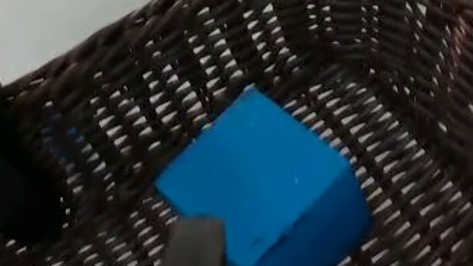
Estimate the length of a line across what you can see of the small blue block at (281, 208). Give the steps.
Actual size ≈ 8.7 cm
Opposite edges: (207, 130), (335, 265)
Size in pixels = √((335 − 207)² + (265 − 130)²) = 186 px
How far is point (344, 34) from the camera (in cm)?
43.5
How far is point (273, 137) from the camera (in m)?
0.370
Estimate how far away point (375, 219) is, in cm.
40.3
